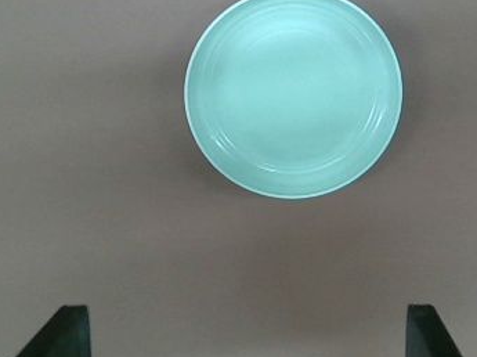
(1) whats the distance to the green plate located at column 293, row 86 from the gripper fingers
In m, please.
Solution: 0.354
